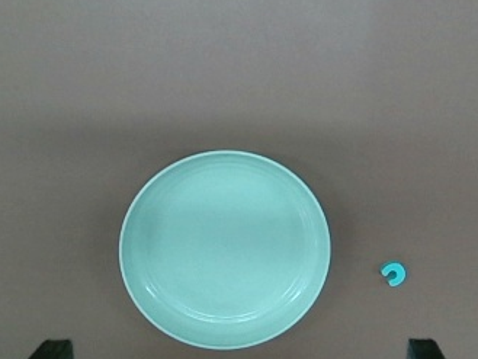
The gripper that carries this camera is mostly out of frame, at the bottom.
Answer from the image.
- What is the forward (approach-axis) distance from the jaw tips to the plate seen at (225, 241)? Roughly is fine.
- That'd be 0.38 m.
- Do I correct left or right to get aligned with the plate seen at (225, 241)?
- Confirmed: left.
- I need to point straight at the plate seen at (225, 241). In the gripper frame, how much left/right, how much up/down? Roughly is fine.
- Go 0.04 m to the left and 0.07 m down.
